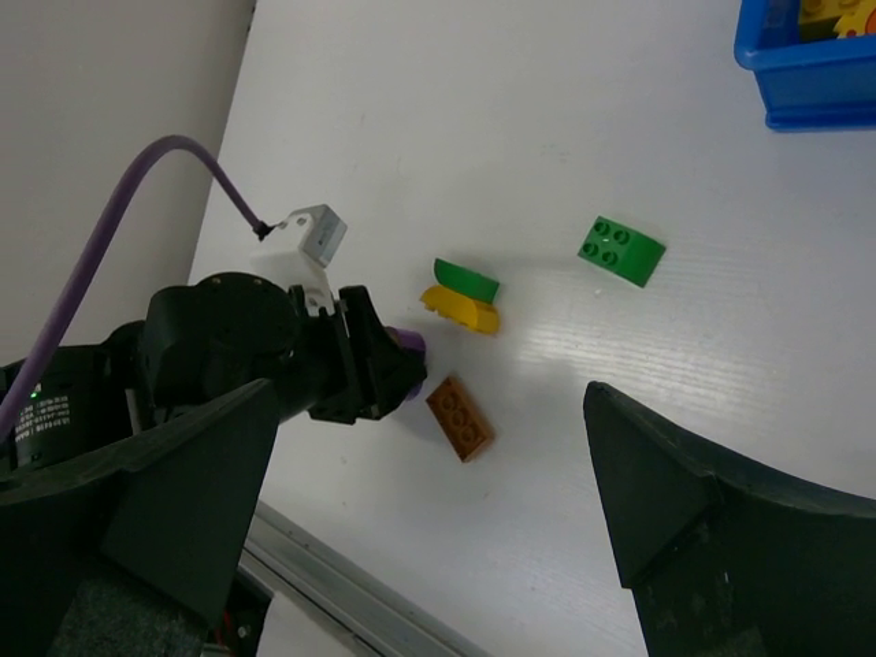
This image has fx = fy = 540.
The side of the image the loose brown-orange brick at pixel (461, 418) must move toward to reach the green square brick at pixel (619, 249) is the right.
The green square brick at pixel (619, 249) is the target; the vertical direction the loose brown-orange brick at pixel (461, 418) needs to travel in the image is up.
